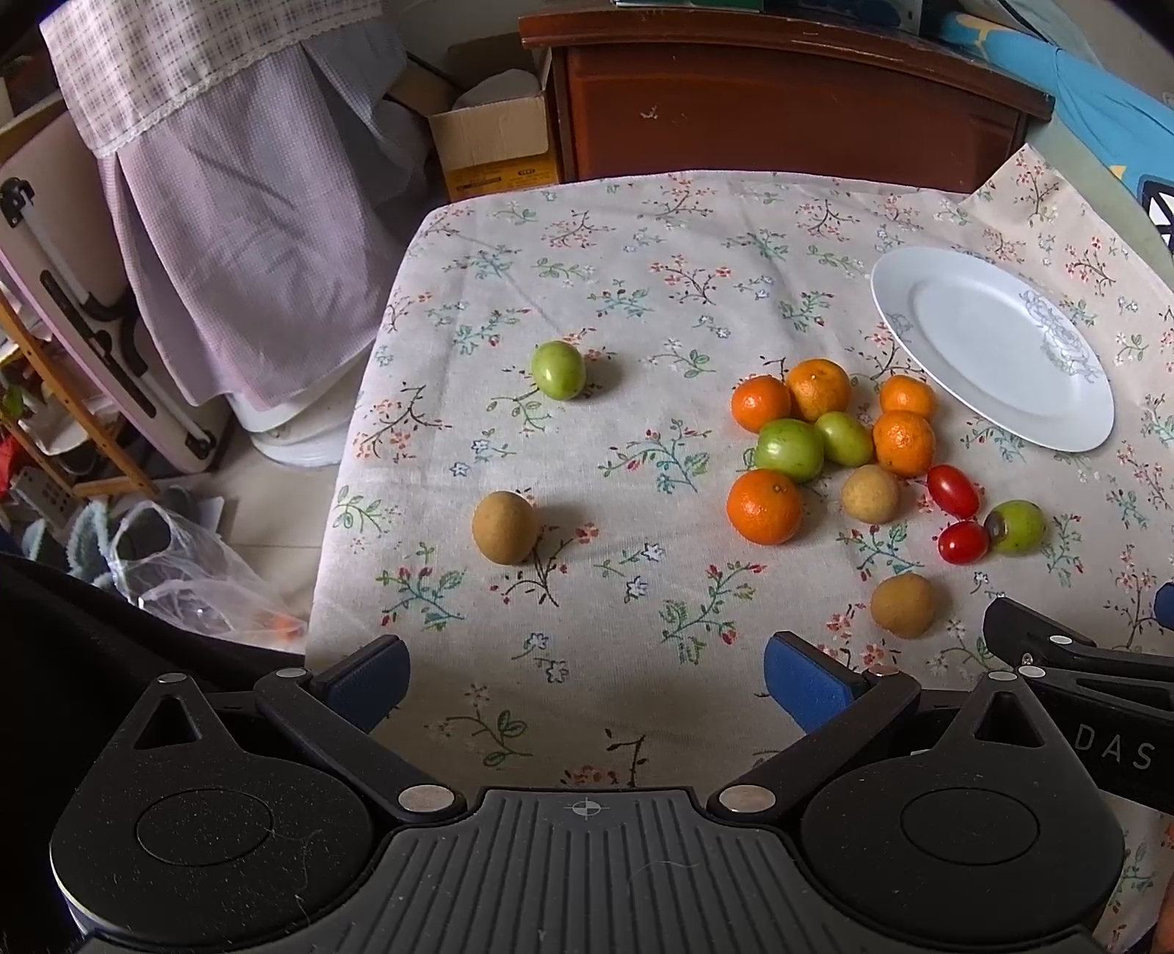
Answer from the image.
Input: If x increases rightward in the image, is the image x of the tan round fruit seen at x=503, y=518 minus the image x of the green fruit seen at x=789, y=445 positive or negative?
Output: negative
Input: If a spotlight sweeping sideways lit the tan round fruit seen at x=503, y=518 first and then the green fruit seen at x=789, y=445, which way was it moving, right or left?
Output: right
